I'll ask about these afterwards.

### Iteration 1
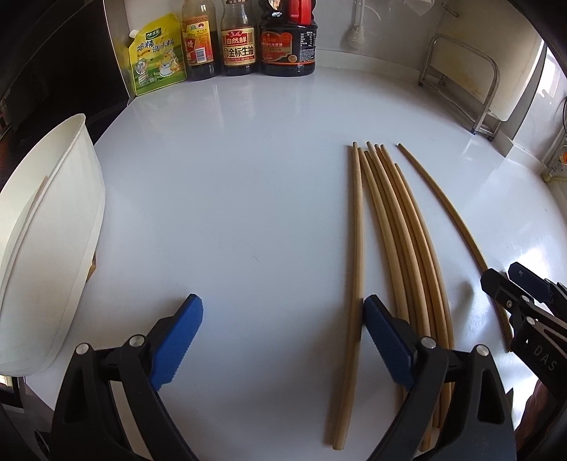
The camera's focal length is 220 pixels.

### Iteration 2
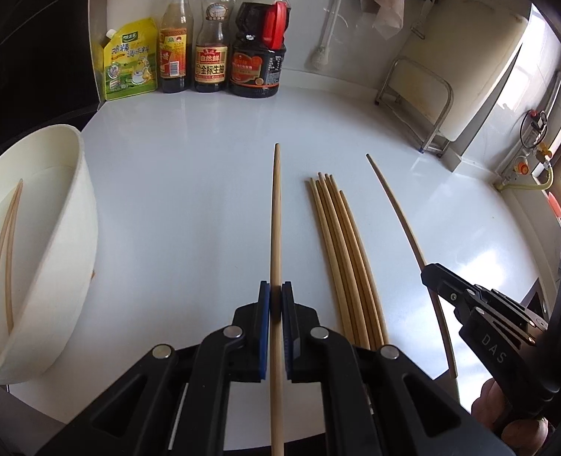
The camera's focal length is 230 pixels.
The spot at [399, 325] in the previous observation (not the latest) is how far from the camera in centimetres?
8 cm
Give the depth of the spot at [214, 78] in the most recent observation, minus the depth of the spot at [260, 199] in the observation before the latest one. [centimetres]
19 cm
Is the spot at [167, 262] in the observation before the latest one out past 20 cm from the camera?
No
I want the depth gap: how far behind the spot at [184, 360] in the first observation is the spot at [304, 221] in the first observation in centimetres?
5 cm
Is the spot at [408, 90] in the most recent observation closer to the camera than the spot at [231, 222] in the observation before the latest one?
No
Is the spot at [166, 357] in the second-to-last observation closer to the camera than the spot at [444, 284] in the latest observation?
Yes
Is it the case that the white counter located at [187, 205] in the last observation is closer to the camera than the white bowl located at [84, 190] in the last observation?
No
